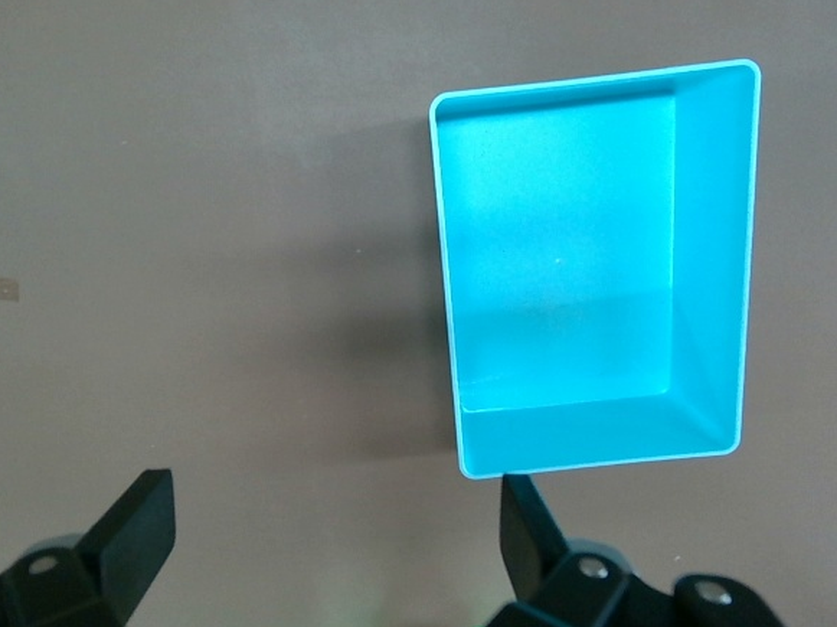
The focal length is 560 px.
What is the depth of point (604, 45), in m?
0.487
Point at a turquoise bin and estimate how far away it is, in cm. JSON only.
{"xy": [592, 268], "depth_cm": 53.5}
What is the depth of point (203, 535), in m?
0.616
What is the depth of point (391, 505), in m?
0.603
